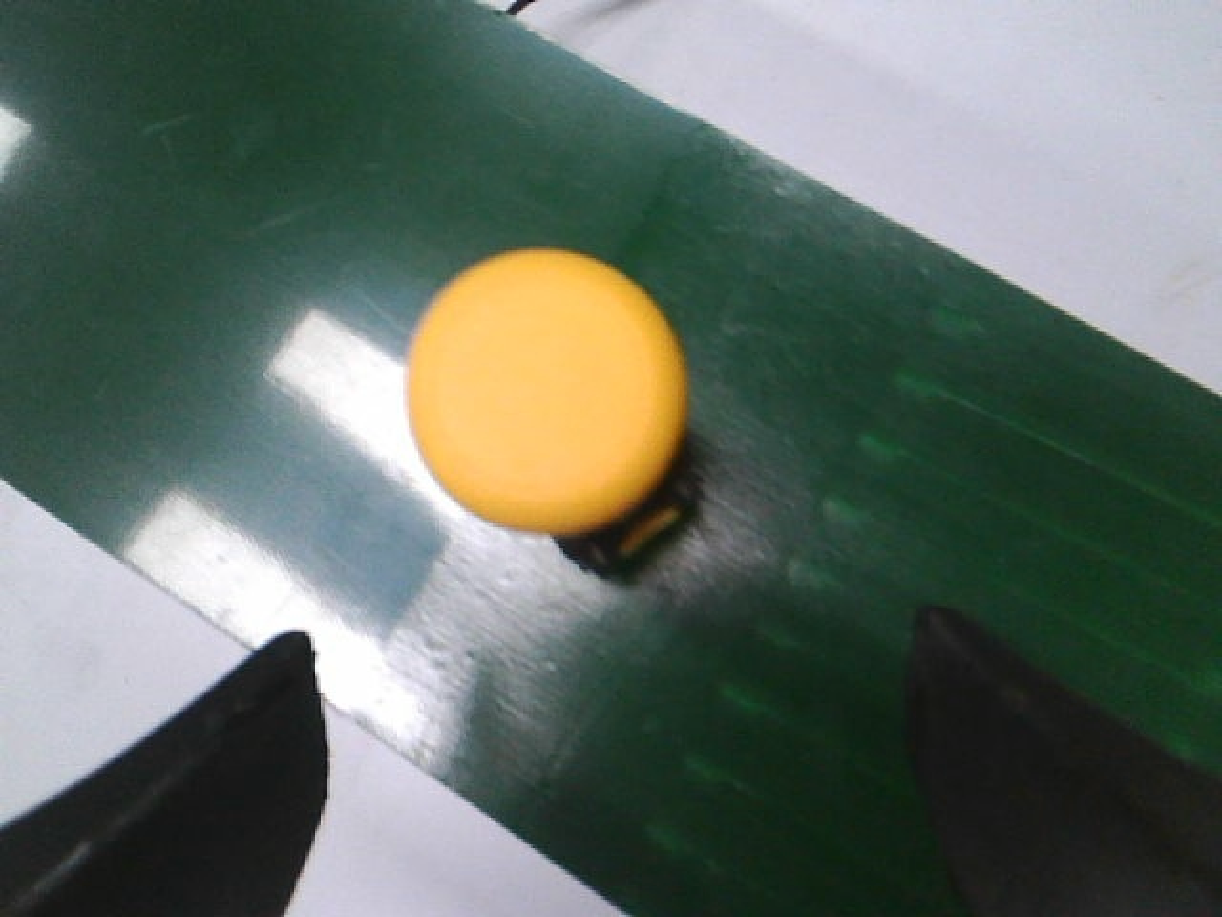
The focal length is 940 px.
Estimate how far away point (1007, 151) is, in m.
0.28
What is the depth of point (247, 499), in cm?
20.1
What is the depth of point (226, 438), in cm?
20.3
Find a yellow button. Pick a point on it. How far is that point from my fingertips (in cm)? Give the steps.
Where the fingertips would meet: pixel (629, 694), depth ≈ 11.7 cm
Yellow button: pixel (545, 363), depth ≈ 13.0 cm
Ahead = object depth - fingertip depth = 13.0 - 11.7 = 1.3 cm
Right of the fingertips ≈ -1.1 cm
Down from the fingertips ≈ -4.2 cm
Distance = √(ahead² + right² + down²) = √(1.3² + (-1.1)² + (-4.2)²) = 4.5 cm
